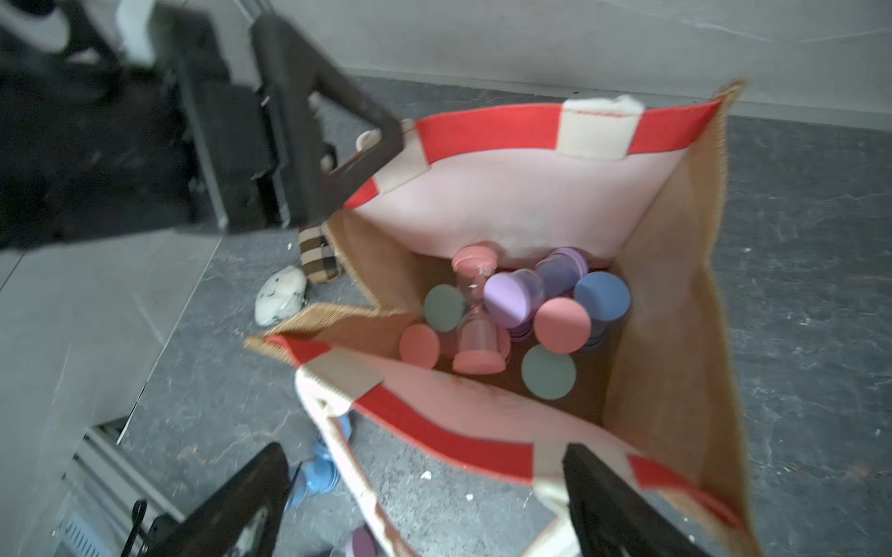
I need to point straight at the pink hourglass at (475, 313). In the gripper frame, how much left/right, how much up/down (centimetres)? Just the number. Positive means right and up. 3.6, -6.2
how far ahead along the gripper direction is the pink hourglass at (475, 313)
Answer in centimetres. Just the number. 17.4
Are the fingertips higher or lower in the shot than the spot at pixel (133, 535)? higher
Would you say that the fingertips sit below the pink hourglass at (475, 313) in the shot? yes
